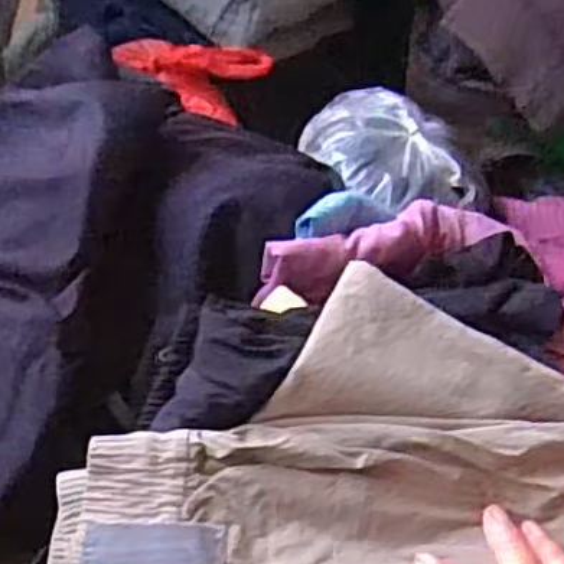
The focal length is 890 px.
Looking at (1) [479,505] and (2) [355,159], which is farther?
(2) [355,159]

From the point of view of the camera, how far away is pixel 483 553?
43.2cm

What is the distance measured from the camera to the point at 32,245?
48.7 cm

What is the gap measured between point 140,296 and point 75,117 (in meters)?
0.106

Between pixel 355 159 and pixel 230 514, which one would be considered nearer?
pixel 230 514

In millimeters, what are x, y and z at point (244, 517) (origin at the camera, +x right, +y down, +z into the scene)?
(-17, 110, 413)

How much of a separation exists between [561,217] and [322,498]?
401 mm

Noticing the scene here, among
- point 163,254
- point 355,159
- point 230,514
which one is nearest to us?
point 230,514

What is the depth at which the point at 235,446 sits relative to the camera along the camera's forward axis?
0.416m

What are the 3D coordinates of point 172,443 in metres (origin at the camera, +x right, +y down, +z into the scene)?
(-0.051, 0.075, 0.415)

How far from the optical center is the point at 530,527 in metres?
0.448

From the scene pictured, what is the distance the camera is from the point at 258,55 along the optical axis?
2.470ft

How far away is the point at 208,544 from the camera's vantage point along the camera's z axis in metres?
0.398

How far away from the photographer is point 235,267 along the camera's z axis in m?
0.526

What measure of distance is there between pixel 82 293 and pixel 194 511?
141 mm

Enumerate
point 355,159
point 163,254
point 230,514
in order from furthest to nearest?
point 355,159
point 163,254
point 230,514

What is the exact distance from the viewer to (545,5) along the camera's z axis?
662mm

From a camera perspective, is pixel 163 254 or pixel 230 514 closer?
pixel 230 514

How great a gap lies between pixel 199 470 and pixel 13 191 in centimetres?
20.0

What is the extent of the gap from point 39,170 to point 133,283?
3.17 inches

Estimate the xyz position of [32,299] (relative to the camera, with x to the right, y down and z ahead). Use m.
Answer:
(-0.131, 0.009, 0.475)

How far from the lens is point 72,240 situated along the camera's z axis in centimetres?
48.4

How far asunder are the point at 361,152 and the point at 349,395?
28.9cm
